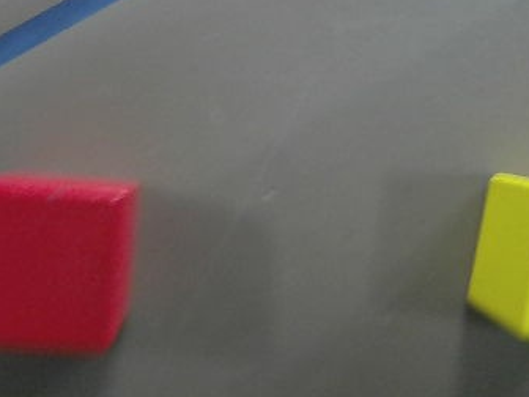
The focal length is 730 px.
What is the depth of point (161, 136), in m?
0.276
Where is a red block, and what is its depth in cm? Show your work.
Location: (48, 240)
Edge pixels: (36, 350), (50, 177)
Size in pixels = sqrt((50 - 36)**2 + (350 - 177)**2) = 174 px
Actual size ~ 5.3 cm
Depth = focal length * actual size / size in pixels = 730 * 5.3 / 174 = 22.2 cm
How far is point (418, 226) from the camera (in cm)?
28.2
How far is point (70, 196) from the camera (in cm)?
22.5
